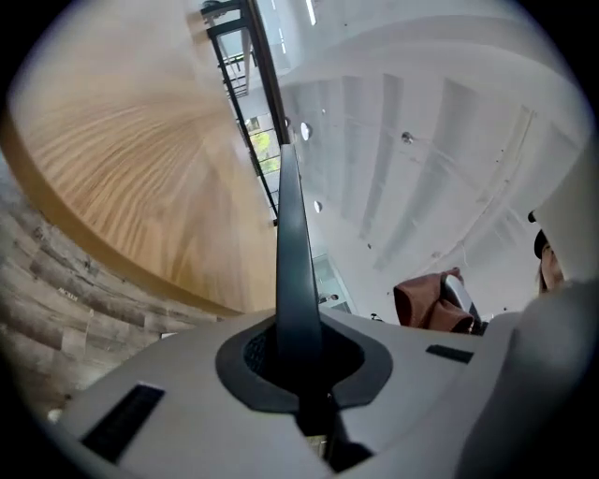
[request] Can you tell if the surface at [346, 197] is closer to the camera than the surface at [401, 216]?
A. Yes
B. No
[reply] B.
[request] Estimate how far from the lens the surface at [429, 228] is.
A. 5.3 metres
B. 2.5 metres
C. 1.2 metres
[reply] B.
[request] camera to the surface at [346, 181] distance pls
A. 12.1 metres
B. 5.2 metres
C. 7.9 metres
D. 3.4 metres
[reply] B.
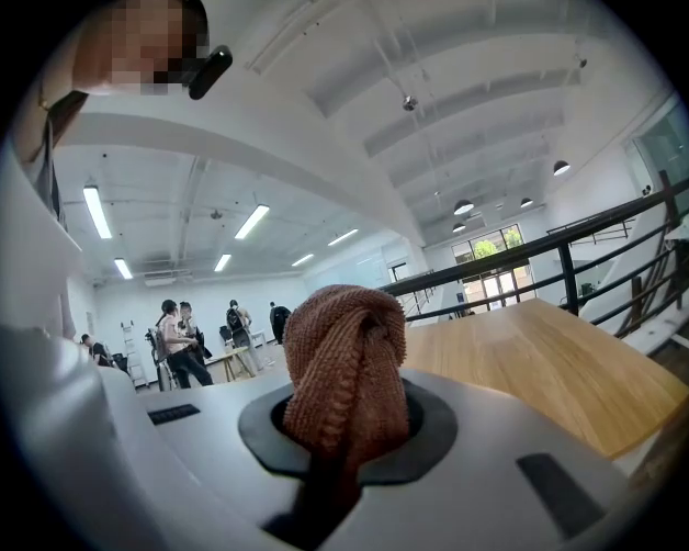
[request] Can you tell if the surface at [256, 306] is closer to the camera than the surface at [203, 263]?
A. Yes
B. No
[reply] B.
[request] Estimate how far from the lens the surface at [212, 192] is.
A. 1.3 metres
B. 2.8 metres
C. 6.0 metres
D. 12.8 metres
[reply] B.
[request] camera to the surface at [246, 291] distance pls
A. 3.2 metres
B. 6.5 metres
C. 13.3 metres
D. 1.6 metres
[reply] B.
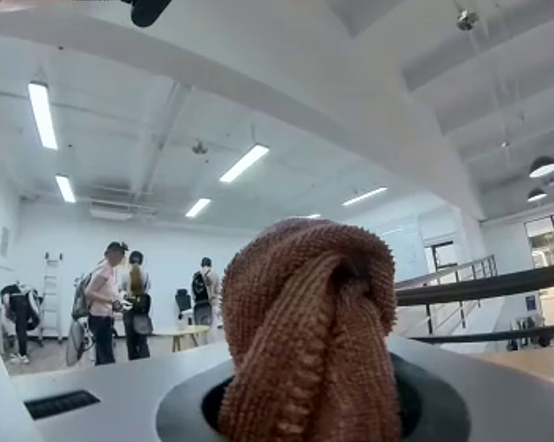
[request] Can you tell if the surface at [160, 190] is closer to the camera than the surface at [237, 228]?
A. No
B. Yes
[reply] B.
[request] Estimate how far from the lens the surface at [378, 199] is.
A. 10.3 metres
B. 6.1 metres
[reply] B.
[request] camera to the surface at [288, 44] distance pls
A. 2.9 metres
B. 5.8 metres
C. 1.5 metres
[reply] C.
